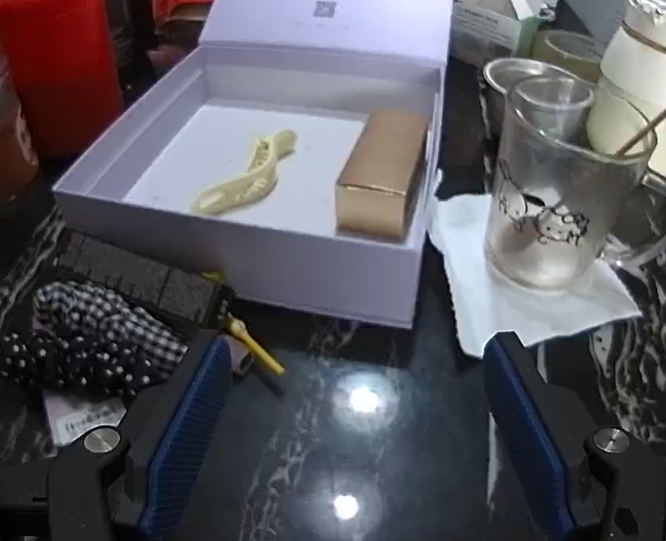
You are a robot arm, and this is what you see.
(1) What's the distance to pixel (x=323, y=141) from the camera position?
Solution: 0.394 m
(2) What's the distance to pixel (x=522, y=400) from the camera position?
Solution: 0.094 m
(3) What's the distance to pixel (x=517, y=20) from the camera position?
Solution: 0.446 m
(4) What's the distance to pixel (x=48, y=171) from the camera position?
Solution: 0.378 m
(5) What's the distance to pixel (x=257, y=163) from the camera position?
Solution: 0.358 m
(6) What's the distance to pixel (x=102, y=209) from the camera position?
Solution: 0.267 m
